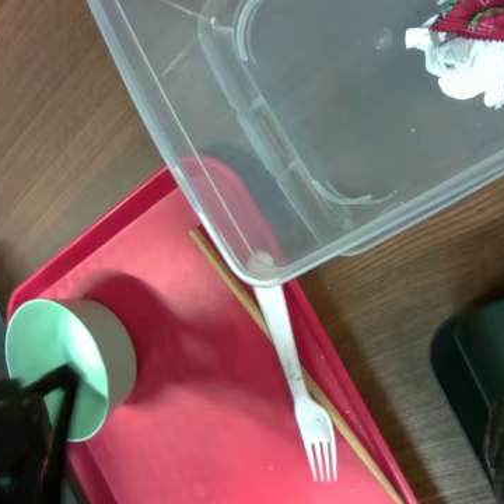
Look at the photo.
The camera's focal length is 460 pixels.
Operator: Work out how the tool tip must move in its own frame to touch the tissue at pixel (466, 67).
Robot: right 9.7 cm, then up 6.1 cm, then forward 16.8 cm
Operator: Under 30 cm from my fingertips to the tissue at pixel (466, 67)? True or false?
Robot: true
